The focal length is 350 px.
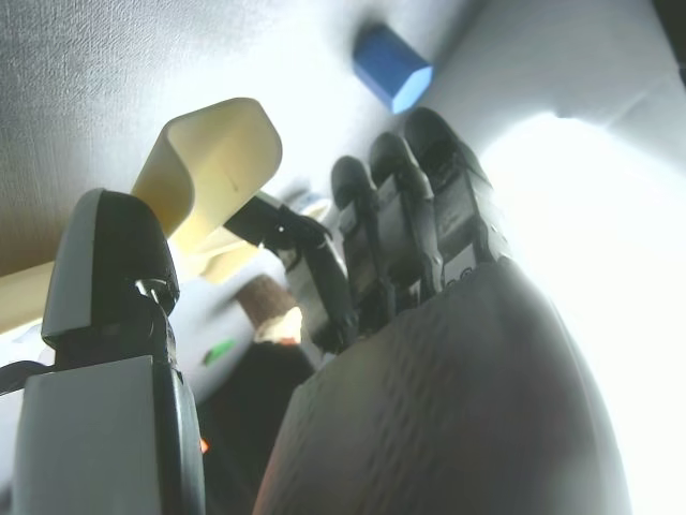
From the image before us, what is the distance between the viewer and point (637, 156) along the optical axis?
0.23 metres

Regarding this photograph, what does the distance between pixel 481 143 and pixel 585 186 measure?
0.09 m

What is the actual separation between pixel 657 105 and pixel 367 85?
0.579 feet

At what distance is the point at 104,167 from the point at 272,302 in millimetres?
258

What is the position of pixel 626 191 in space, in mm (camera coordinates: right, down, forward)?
(179, -57, 241)

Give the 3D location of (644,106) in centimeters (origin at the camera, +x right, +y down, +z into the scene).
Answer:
(17.1, -10.3, 21.4)

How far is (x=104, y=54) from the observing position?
0.11m

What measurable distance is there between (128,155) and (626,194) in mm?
293

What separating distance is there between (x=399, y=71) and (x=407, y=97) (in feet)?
0.06

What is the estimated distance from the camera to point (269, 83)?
0.17 m

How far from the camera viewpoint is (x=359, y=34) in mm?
188

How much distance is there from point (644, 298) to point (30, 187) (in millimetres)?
371

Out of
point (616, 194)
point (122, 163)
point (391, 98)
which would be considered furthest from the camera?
point (616, 194)

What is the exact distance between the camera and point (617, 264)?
10.72 inches

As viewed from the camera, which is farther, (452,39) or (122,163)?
(452,39)

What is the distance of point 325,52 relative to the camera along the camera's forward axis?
0.591 feet

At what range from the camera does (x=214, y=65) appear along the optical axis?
13.9cm

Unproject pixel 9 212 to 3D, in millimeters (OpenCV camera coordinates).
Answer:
(-127, -22, 121)

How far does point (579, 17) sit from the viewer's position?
0.735 ft

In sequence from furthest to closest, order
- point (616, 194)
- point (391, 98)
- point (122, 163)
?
point (616, 194) → point (391, 98) → point (122, 163)

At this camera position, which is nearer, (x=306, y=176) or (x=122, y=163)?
(x=122, y=163)

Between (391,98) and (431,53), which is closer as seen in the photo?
(391,98)

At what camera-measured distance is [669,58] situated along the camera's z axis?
20.4 cm
